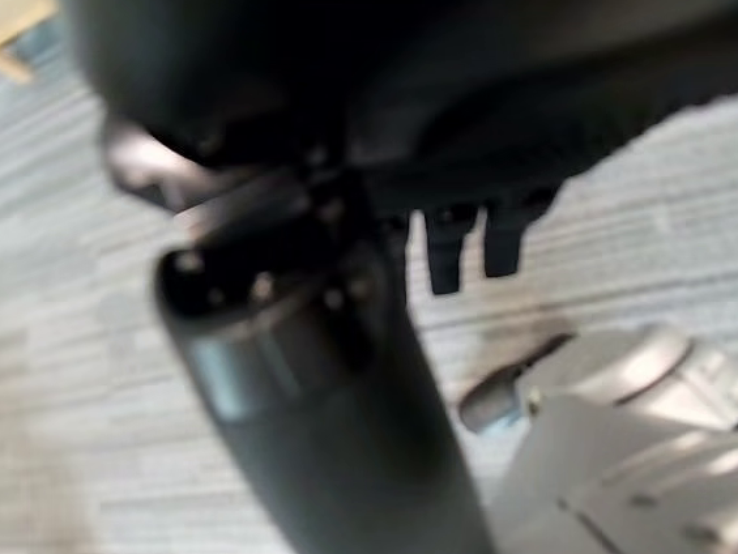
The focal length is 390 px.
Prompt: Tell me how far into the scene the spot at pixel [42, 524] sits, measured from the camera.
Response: 74.9 centimetres

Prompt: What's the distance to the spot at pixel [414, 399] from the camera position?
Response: 6.7 centimetres

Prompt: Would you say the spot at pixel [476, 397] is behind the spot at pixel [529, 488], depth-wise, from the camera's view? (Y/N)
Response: Y

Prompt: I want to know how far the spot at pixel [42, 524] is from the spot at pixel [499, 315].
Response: 98.2 centimetres

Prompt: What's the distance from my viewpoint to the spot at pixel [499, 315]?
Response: 58.7 centimetres

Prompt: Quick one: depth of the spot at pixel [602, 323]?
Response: 56.0 centimetres

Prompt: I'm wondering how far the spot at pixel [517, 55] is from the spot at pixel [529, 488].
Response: 13.9 centimetres

